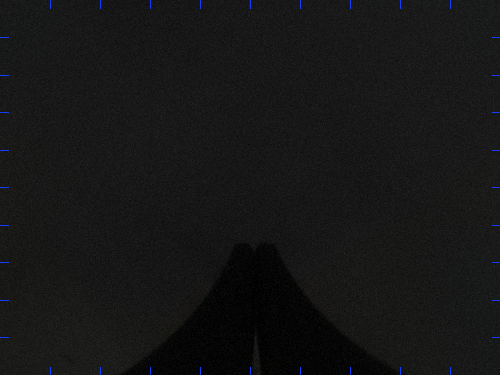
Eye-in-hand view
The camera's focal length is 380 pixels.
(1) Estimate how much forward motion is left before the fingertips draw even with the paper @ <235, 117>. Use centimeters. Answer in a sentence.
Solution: Measured along the approach axis, the fingertips are short of the paper @ <235, 117> by 2.5 centimetres.
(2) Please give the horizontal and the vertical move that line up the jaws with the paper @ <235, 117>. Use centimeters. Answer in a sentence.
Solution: Getting the TCP in line with the paper @ <235, 117> takes 0.6 centimetres left and 4.3 centimetres up.
